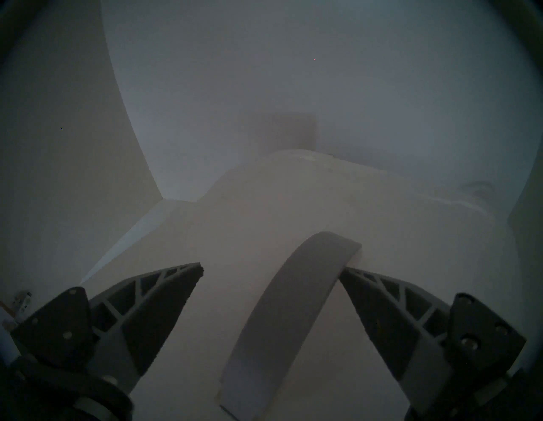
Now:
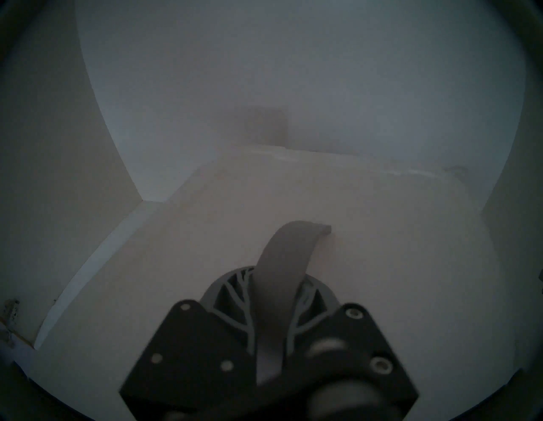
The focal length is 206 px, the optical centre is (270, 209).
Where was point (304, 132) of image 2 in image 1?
[332, 139]
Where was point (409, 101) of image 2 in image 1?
[440, 114]
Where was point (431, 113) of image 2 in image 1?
[461, 128]
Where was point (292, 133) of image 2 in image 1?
[319, 140]
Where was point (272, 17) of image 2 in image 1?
[307, 21]
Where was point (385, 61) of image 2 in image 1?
[418, 73]
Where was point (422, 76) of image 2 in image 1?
[454, 90]
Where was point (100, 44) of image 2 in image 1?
[127, 39]
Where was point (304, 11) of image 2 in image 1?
[340, 18]
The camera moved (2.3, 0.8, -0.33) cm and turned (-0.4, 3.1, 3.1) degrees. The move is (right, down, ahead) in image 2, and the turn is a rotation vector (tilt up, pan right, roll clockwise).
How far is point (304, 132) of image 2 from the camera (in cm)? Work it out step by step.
Same point in image 1: (332, 139)
Lens distortion: small
With the camera's turn undone = (332, 139) rotated by (0.4, -3.1, -3.1) degrees = (316, 135)
Parallax in x = 316 - 304 = 12 px
Pixels from centre = 316 - 270 = 46 px
Depth = (focal length * move right - pixels from centre * move ahead) / parallax = (206 * 2.3 - 46 * (-0.33)) / 12 = (473.8 - (-15.18)) / 12 = 488.98 / 12 = 40.7 cm
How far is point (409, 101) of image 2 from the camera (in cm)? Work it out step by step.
Same point in image 1: (440, 114)
Lens distortion: too large to triangulate
Estimated depth ≈ 32.1 cm
